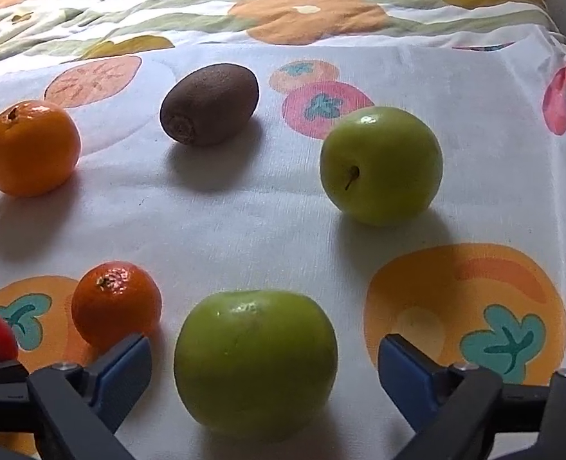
**Question:** What's the distance to pixel <314, 434> from the camera position? Answer in a sentence.
**Answer:** The distance between the lens and pixel <314, 434> is 15.9 centimeters.

**Question:** Say the depth of pixel <2, 336>. Answer in a sentence.
**Answer:** The scene depth at pixel <2, 336> is 16.8 centimeters.

**Question:** Identify whichever of pixel <93, 70> and pixel <538, 51> lies farther from the camera. Answer in a sentence.
**Answer:** Between pixel <93, 70> and pixel <538, 51>, the greater distance from the camera belongs to pixel <93, 70>.

**Question:** Hey, which is nearer the camera, pixel <126, 85> or pixel <105, 385>? Answer in a sentence.
**Answer:** The nearer to the camera, of pixel <126, 85> and pixel <105, 385>, is pixel <105, 385>.

